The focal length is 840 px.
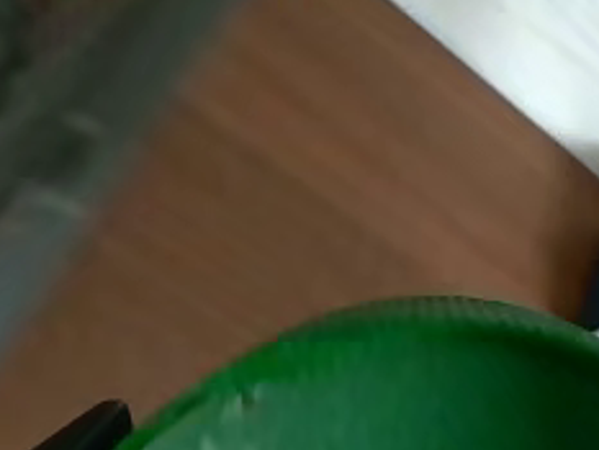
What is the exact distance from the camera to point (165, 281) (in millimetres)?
498

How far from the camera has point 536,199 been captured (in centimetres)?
61.5

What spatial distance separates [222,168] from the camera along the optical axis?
51.8 centimetres

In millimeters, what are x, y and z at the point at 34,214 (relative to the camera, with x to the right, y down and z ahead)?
(-61, -3, 212)

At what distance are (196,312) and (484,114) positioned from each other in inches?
9.97

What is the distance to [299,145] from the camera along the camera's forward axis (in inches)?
21.28

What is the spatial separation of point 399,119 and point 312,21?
0.09 metres

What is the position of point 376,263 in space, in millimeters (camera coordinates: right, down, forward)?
(53, 25, 554)

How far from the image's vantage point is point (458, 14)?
560 mm

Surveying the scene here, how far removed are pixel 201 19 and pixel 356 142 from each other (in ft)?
1.13

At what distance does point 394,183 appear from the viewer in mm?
566

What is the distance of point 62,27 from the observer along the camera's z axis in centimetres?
39.3

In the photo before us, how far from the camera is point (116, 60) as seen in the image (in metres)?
0.21

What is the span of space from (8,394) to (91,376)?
0.04 meters

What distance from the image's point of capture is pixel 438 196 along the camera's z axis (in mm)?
580

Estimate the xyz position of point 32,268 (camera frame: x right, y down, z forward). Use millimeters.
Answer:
(-62, 10, 214)
